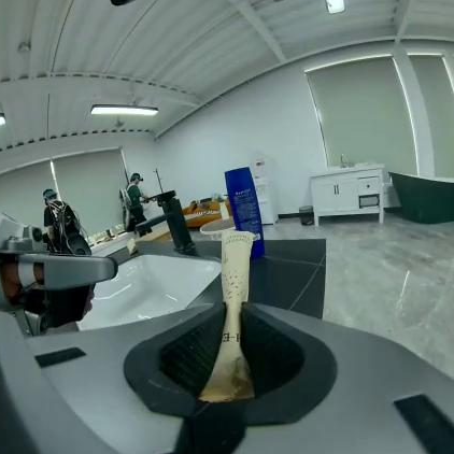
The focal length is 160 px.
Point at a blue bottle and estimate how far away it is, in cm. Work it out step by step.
Position in the image: (240, 212)
Edge pixels: (237, 169), (254, 258)
Span in the image = √((254 - 237)² + (258 - 169)²) = 91 px
Actual span ≈ 17.8 cm
Depth = focal length × actual span / span in the image = 160 × 17.8 / 91 = 31.3 cm
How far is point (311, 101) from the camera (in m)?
2.129
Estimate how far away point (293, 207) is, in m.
2.916
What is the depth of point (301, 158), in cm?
255.1
